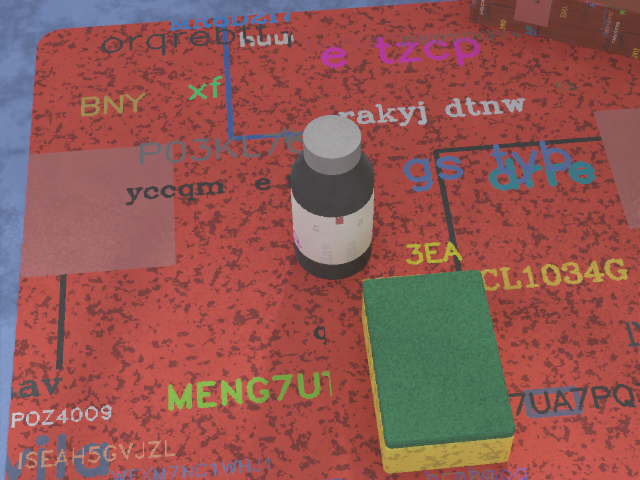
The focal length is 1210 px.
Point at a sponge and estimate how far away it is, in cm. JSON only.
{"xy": [435, 372], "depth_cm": 61.1}
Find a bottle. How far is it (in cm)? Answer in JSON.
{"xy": [332, 200], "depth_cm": 63.3}
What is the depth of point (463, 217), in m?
0.714
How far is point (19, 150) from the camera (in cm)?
75.2
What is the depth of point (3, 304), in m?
0.682
